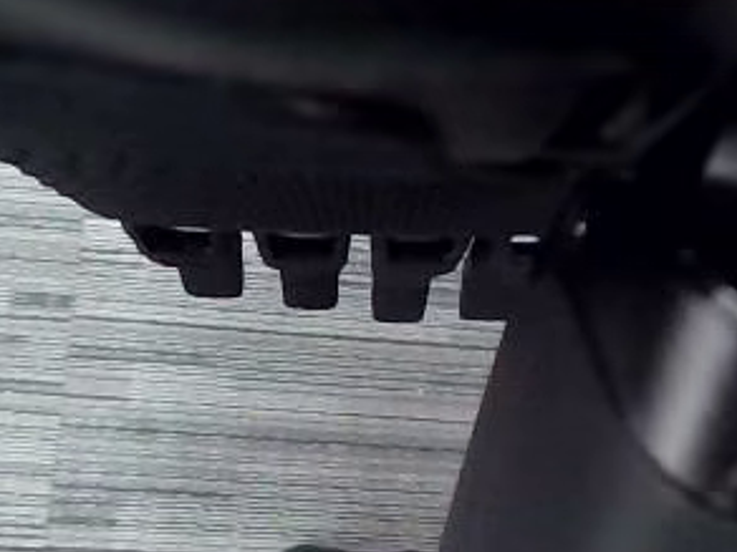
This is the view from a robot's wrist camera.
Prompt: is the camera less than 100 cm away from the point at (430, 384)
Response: Yes

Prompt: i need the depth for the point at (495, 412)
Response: 7.6 cm

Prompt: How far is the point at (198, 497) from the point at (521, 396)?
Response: 54.1 cm

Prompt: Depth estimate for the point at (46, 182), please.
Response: 7.1 cm

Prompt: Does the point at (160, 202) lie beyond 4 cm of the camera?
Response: Yes

